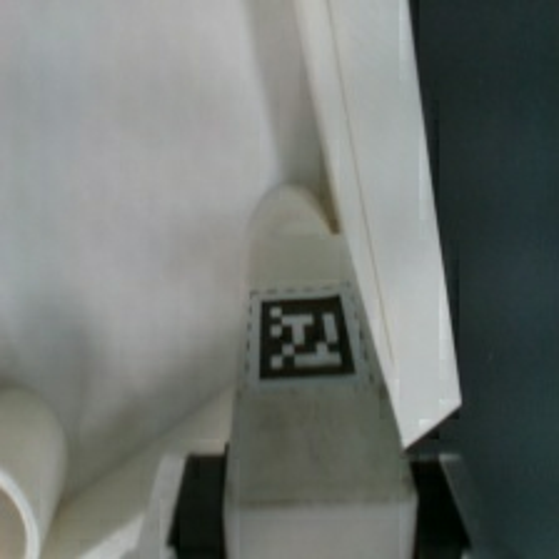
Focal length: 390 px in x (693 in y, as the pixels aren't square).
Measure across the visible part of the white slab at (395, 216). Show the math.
Real size: about 3.0 cm
Opposite edges: (339, 224), (433, 211)
Size in pixels = sqrt((433 - 339)^2 + (224 - 211)^2) = 95 px
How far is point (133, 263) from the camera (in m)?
0.148
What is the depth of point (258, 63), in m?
0.136
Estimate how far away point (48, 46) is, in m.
0.130
